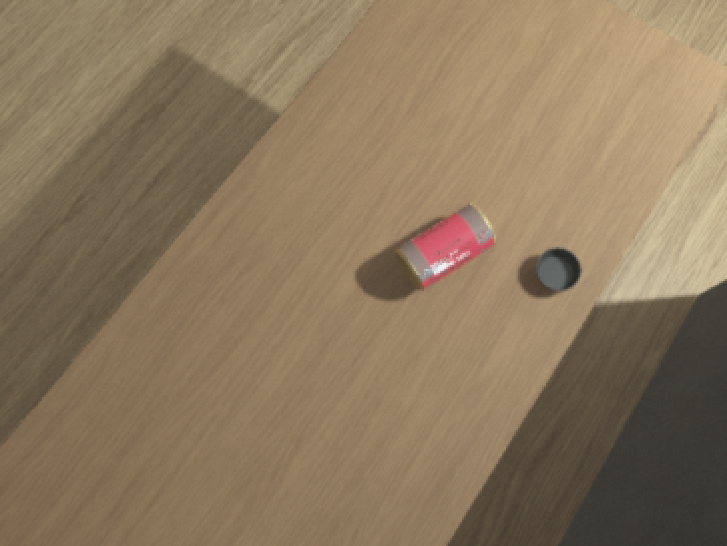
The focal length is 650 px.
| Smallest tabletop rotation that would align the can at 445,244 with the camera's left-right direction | 32° |
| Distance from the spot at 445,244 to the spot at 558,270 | 17.1 cm |
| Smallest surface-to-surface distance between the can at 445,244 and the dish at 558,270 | 6.2 cm |
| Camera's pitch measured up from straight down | 16° |
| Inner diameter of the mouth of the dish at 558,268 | 5.7 cm |
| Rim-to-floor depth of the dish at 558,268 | 1.8 cm |
